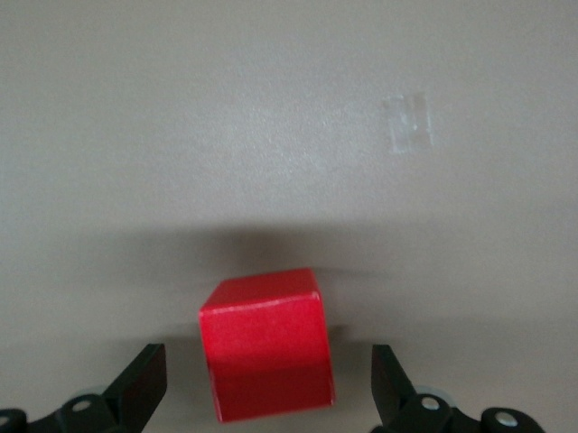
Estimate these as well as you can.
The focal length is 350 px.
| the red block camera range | 5.5 inches |
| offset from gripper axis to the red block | left 0.0 inches, then up 0.8 inches |
